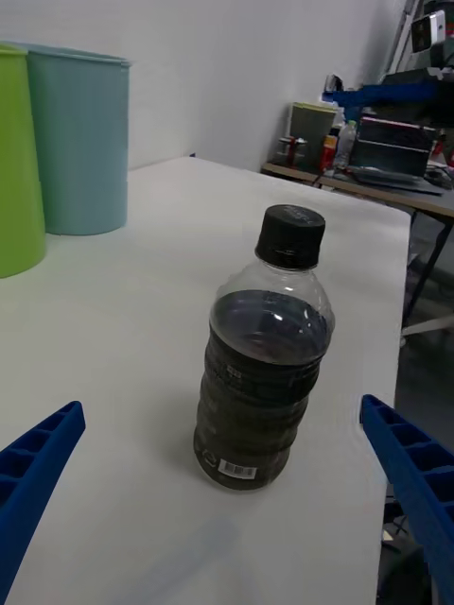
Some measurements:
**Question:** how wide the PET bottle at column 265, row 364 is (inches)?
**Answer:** approximately 2.5 inches

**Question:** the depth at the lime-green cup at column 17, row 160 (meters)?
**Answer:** approximately 0.385 meters

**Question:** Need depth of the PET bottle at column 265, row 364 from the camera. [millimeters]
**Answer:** approximately 186 millimeters

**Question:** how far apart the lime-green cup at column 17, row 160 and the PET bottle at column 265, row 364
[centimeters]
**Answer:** approximately 35.8 centimeters

